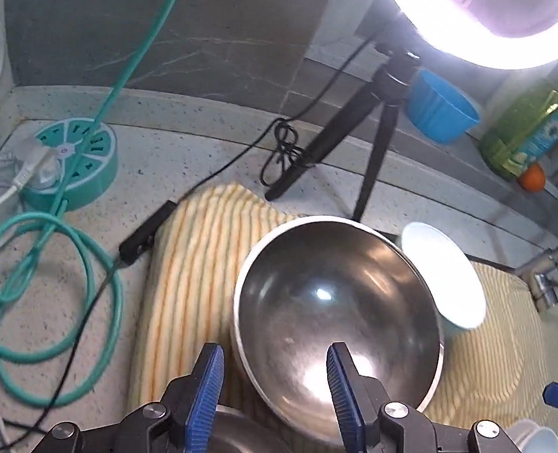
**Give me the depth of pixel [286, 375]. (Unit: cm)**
16.9

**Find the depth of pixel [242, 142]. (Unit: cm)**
38.4

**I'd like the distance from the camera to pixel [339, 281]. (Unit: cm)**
21.6

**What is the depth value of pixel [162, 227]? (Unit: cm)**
25.2

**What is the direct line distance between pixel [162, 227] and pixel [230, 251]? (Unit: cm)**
6.2

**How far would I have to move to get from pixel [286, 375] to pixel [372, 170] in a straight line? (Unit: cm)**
22.1

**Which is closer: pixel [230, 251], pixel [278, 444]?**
pixel [278, 444]

